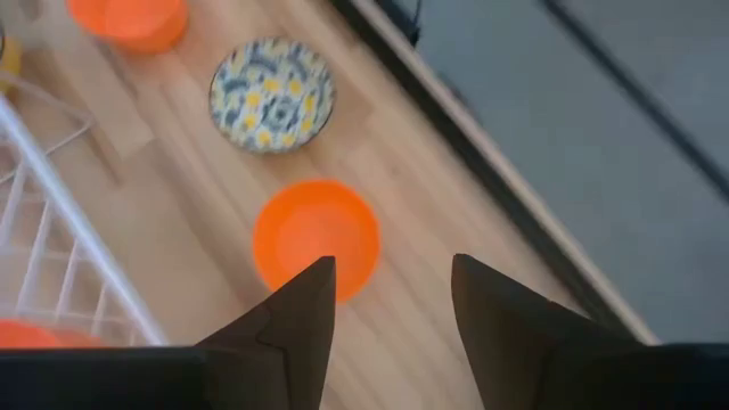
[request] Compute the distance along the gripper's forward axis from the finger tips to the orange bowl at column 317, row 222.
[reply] Approx. 0.262 m
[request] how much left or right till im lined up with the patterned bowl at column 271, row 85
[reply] Left 0.109 m
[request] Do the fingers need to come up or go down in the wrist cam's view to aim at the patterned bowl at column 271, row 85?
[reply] Up
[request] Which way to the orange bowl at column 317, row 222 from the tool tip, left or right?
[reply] Left
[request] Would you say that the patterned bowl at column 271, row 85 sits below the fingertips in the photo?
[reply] No
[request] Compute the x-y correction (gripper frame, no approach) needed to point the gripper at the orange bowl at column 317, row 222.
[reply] Left 0.058 m, down 0.095 m
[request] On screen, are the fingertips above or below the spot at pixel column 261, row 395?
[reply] Above
